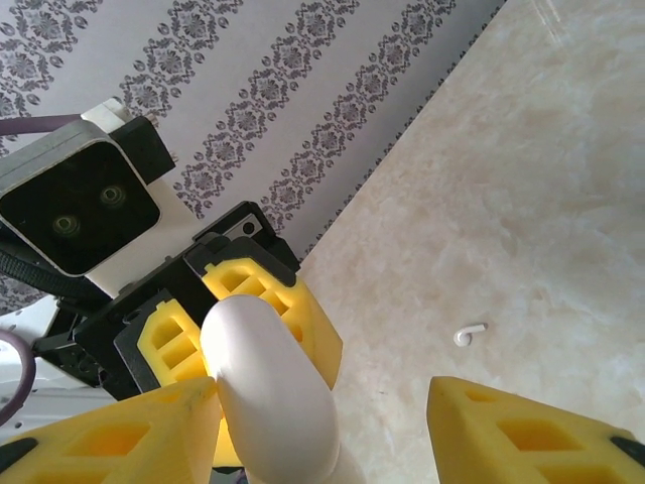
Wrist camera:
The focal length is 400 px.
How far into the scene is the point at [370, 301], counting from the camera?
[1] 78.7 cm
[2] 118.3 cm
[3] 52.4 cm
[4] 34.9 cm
[3]
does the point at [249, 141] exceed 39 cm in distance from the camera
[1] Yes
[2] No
[1]
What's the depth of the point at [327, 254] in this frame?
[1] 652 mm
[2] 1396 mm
[1]
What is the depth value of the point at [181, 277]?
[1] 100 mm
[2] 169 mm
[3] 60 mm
[2]
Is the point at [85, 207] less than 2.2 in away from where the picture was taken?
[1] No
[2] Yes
[1]
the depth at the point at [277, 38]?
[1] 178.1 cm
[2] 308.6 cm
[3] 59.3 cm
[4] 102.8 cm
[3]
